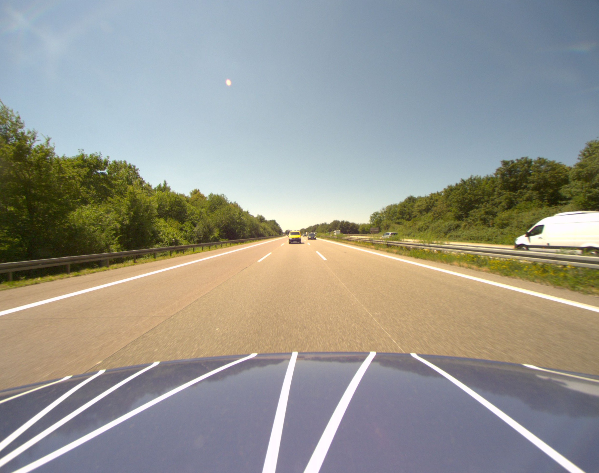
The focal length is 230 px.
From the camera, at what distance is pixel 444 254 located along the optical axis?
41.3 ft

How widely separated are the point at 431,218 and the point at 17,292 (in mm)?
65427

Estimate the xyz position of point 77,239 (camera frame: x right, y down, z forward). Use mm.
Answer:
(-13706, 171, 13944)

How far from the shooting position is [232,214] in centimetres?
4702

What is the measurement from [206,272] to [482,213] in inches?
1848

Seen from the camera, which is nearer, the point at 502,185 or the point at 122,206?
the point at 122,206

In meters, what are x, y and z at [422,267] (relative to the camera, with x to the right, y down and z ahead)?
(5.52, 1.38, 10.46)

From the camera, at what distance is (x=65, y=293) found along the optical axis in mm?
6936

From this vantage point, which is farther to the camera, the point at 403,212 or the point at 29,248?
the point at 403,212

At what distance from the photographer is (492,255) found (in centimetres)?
944

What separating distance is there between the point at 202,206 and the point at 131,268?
5130 cm

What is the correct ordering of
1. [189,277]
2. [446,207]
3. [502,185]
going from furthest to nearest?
[446,207] → [502,185] → [189,277]

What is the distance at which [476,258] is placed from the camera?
10455 millimetres

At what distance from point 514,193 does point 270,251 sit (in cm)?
4203

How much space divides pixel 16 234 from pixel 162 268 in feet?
23.5

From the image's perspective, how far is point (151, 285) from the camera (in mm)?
7866

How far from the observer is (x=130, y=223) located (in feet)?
59.9

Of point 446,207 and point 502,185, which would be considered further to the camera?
point 446,207

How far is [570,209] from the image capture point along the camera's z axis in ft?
90.1

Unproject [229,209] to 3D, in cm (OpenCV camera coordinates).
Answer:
(-1487, -575, 4841)

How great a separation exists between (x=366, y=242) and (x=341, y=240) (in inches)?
480

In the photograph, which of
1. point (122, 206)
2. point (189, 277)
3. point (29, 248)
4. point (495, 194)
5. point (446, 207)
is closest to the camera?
point (189, 277)

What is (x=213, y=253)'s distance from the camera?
20.4 metres
